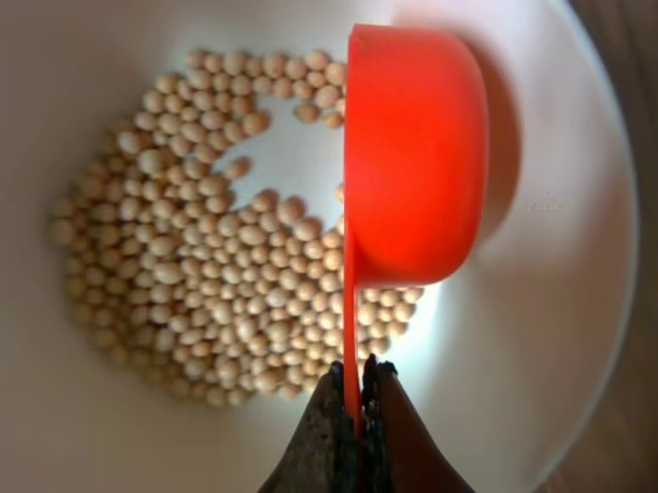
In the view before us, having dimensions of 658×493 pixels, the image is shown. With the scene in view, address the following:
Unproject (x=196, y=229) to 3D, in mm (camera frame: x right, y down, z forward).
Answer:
(-47, -6, 159)

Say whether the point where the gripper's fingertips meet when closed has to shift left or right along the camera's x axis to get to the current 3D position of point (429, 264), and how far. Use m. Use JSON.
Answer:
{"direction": "right", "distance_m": 0.021}

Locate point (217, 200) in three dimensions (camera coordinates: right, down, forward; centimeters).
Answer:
(-3.9, -1.6, 15.6)

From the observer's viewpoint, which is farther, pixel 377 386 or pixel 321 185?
pixel 321 185

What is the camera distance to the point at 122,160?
0.153 metres

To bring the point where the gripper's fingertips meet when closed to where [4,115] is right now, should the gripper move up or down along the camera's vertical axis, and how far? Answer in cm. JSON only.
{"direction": "up", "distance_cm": 6.8}

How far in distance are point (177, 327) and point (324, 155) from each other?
8.1cm

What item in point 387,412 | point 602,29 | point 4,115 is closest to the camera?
point 387,412

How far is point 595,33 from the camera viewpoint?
0.177 metres

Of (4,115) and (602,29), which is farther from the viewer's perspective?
(602,29)

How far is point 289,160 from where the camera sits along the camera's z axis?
0.157 m

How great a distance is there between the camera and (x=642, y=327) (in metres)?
0.208

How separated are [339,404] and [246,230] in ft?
0.299

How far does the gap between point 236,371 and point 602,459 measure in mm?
196

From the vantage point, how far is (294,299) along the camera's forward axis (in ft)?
0.539

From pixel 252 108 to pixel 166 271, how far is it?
64mm

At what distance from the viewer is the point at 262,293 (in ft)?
0.539

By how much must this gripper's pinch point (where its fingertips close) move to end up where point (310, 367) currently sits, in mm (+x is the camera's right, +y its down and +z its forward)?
(-10, 10, 70)

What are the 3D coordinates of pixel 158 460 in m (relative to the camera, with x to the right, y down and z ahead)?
(-0.055, 0.070, 0.146)

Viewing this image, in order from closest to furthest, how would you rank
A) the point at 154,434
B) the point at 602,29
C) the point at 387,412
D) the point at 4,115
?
the point at 387,412
the point at 4,115
the point at 154,434
the point at 602,29

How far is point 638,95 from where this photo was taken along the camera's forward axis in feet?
0.601

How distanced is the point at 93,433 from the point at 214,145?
3.91 inches

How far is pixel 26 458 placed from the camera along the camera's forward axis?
123mm

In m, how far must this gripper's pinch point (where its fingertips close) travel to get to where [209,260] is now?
0.087

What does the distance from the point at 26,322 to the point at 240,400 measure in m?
0.074

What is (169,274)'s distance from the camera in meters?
0.158

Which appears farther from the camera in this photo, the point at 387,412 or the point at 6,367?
the point at 6,367
